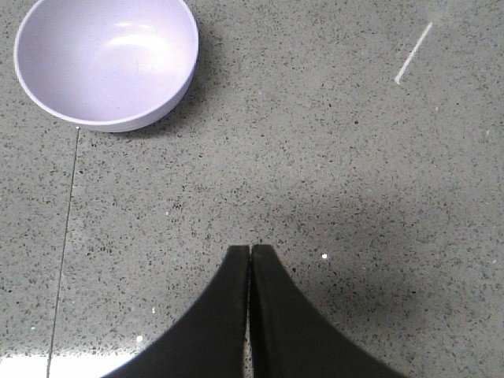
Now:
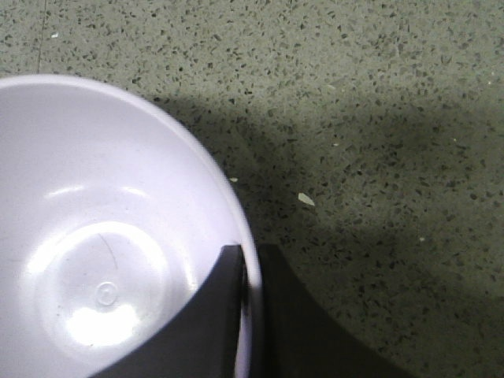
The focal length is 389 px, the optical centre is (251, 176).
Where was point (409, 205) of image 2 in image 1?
[268, 70]
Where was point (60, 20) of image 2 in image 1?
out of view
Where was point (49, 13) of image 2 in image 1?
out of view
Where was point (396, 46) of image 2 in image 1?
[265, 9]
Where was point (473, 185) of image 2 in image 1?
[293, 63]
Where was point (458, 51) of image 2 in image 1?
[290, 13]
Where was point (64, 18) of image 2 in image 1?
out of view
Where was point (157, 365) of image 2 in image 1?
on the gripper
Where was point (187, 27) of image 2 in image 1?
out of view
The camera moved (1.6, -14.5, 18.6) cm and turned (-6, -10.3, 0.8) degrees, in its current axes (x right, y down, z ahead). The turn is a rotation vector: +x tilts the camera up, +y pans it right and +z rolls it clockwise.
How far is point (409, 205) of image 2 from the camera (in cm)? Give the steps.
In image 1: (268, 70)
Lens distortion: small
Corrected for the turn = (268, 70) rotated by (6, 10.3, -0.8) degrees = (339, 21)
Parallax in y = 21 - 205 = -184 px
Pixels from centre = 21 - 176 = -155 px
Depth = (focal length · move down - pixels from centre · move ahead) / parallax = (389 · (-14.5) - (-155) · 18.6) / (-184) = (-5640.5 - (-2883)) / (-184) = -2757.5 / (-184) = 15.0 cm
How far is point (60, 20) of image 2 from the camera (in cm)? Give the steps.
In image 1: out of view, so can't triangulate
Depth ≈ 19.4 cm
